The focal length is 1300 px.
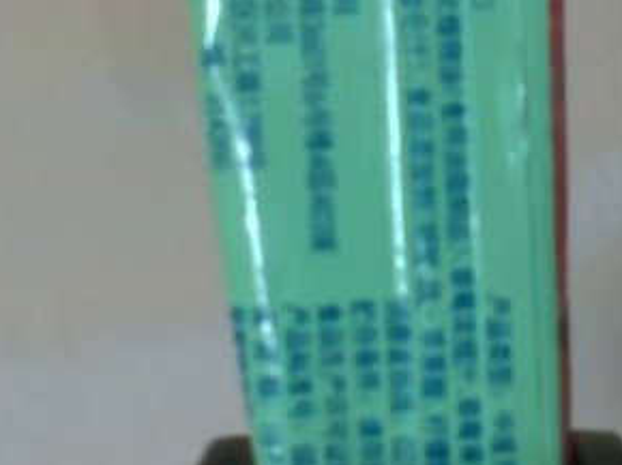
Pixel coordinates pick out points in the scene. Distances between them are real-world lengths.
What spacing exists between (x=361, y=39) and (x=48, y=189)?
22.4cm

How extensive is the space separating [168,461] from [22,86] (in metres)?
0.095

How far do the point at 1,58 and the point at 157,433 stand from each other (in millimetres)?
96

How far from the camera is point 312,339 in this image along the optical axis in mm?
98

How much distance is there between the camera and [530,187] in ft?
0.312

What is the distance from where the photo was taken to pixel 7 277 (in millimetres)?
312

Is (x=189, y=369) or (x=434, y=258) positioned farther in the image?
(x=189, y=369)

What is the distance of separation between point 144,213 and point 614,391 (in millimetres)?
118

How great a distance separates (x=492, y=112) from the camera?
0.309 feet

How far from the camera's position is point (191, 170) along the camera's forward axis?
0.305 metres

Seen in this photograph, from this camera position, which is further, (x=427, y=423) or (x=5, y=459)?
(x=5, y=459)

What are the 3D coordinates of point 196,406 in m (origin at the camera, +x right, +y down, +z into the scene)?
(-0.027, 0.041, 0.314)

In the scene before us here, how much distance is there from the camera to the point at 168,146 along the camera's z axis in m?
0.304

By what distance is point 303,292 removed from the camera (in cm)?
9.8

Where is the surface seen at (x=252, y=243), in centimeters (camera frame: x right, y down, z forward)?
(-0.4, 0.1, 9.8)

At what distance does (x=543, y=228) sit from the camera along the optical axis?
9.6cm

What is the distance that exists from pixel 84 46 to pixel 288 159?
21.5 centimetres

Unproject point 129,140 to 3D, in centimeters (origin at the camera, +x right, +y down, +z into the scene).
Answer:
(-4.2, -2.2, 30.5)

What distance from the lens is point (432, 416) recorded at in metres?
0.099

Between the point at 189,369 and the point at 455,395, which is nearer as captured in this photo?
the point at 455,395
